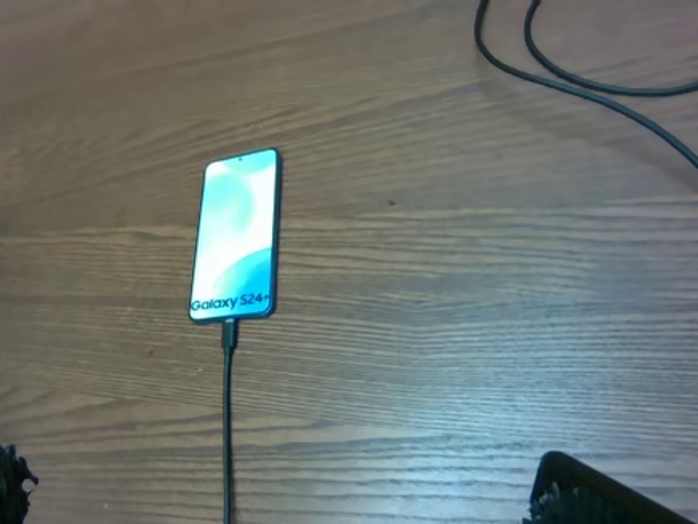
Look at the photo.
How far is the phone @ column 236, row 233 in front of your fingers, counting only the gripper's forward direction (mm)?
about 351 mm

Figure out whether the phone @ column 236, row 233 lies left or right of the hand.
left

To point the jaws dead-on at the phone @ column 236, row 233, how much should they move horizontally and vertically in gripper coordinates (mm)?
left by 43 mm, down by 72 mm

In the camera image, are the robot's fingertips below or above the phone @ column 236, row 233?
below

